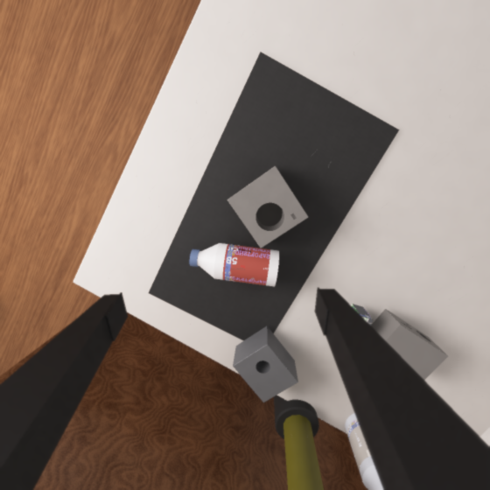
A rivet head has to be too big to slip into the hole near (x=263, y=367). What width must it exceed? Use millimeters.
approx. 26 mm
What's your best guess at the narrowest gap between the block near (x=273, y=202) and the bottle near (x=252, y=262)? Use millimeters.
approx. 9 mm
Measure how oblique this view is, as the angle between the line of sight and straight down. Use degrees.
approx. 14°
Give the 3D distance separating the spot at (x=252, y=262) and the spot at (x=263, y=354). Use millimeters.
approx. 168 mm
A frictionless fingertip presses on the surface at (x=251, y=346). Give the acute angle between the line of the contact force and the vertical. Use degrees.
approx. 90°
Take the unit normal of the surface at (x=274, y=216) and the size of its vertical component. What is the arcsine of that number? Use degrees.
approx. 89°
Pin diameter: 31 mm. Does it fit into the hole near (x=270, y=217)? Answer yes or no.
yes
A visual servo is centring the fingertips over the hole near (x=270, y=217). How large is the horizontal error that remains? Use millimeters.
approx. 29 mm
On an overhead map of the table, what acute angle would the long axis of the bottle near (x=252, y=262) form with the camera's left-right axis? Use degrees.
approx. 7°
